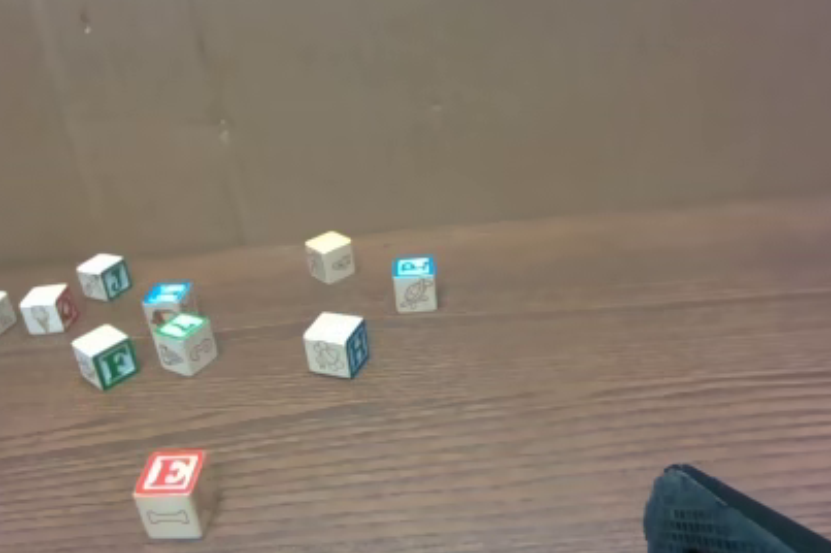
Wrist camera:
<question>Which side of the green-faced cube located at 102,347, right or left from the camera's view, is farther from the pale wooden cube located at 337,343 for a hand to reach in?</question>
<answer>left</answer>
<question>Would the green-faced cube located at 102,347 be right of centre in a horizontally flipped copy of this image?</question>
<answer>yes</answer>
